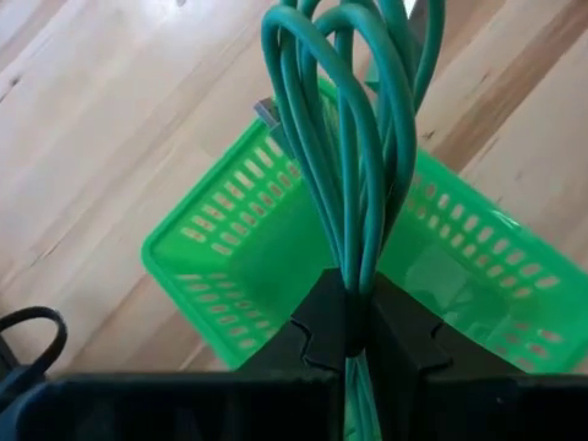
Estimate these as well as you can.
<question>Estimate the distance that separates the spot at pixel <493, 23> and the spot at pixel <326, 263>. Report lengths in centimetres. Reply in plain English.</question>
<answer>The estimated distance from the spot at pixel <326, 263> to the spot at pixel <493, 23> is 16.3 cm.</answer>
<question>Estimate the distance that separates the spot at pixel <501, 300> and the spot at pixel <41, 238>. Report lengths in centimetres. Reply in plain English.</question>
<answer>The estimated distance from the spot at pixel <41, 238> to the spot at pixel <501, 300> is 26.1 cm.</answer>
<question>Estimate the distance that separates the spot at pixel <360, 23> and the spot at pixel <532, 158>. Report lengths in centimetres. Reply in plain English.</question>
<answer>The estimated distance from the spot at pixel <532, 158> to the spot at pixel <360, 23> is 16.3 cm.</answer>
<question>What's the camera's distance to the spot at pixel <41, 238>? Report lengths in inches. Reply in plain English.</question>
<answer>The depth of the spot at pixel <41, 238> is 9.7 in.</answer>
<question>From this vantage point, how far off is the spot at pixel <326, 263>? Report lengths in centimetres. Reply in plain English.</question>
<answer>The camera sees the spot at pixel <326, 263> at a depth of 20.4 cm.</answer>
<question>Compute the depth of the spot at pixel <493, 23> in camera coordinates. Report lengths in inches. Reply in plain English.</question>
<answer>The estimated depth of the spot at pixel <493, 23> from the camera is 8.5 in.</answer>
